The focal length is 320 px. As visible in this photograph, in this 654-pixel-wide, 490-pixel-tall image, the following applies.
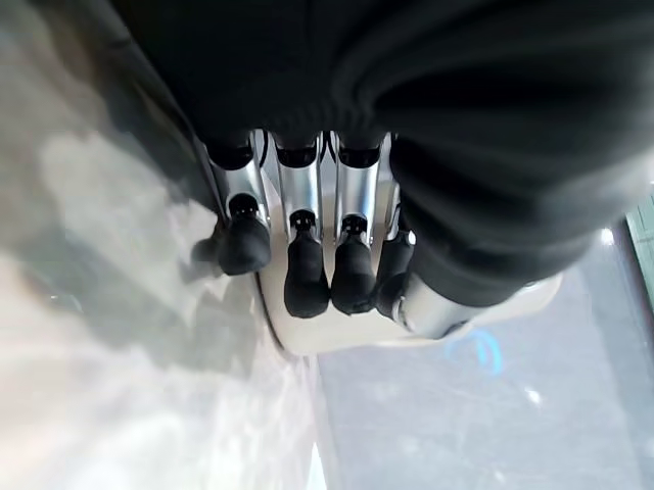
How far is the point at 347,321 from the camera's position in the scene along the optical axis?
0.17m

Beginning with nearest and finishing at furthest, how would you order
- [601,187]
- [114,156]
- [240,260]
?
[601,187] < [114,156] < [240,260]

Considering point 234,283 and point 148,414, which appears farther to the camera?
point 234,283

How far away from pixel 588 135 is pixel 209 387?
0.11 meters

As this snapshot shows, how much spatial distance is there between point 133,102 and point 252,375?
0.353ft

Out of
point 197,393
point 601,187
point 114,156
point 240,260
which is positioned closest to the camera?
point 601,187

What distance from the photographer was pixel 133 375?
0.211ft

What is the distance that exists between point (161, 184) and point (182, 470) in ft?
0.24

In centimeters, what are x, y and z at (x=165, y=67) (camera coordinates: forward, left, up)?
(6.3, 3.3, 3.9)

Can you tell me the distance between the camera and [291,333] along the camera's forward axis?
6.94 inches

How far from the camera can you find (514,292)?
0.235 ft

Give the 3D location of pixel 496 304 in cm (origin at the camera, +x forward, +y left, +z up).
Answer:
(7.9, -4.0, -1.0)

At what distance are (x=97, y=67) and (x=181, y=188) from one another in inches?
1.41

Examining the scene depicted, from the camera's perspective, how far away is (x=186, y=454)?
0.262ft

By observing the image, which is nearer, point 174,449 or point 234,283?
point 174,449

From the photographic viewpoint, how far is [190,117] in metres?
0.08

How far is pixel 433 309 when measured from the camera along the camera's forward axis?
0.307 ft

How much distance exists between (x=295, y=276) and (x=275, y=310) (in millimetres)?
47

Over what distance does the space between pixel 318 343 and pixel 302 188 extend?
89 mm

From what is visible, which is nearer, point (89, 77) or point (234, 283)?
point (89, 77)

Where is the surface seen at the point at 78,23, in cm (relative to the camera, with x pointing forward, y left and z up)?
(6.1, 5.0, 4.7)

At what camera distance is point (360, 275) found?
130 mm

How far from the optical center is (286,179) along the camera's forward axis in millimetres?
132
